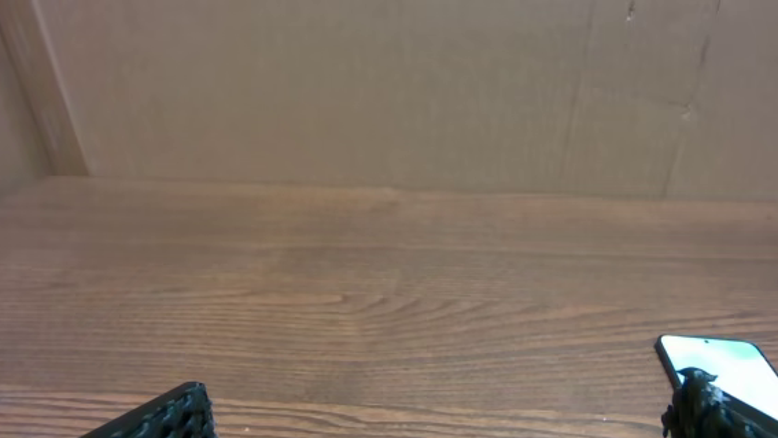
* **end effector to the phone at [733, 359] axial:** 8 in
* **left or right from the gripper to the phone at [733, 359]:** right
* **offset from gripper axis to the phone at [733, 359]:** right: 9 in; down: 6 in
